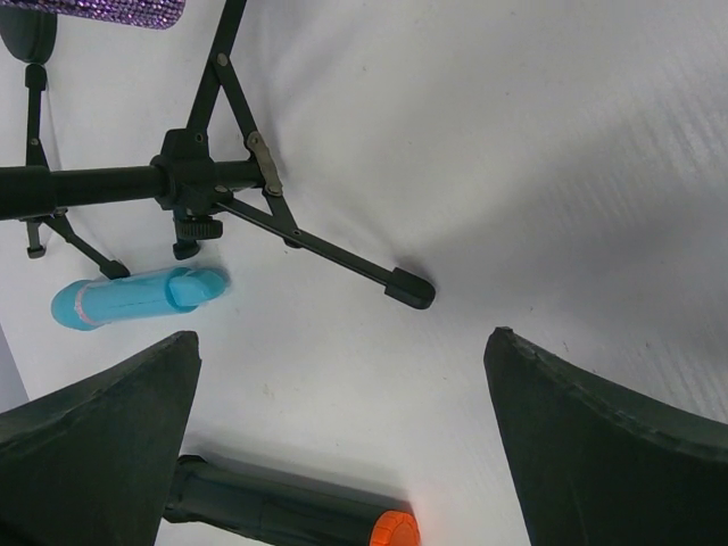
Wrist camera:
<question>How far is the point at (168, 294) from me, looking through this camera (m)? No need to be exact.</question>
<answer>0.32</answer>
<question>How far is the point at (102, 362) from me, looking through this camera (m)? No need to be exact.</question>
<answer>0.49</answer>
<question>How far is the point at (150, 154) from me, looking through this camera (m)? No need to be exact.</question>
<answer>0.35</answer>
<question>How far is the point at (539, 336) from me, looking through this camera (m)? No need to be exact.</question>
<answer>0.20</answer>
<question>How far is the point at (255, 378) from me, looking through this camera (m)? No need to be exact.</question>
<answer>0.33</answer>
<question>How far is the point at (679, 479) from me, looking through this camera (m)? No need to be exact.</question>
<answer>0.06</answer>
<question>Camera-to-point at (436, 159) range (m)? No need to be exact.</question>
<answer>0.21</answer>
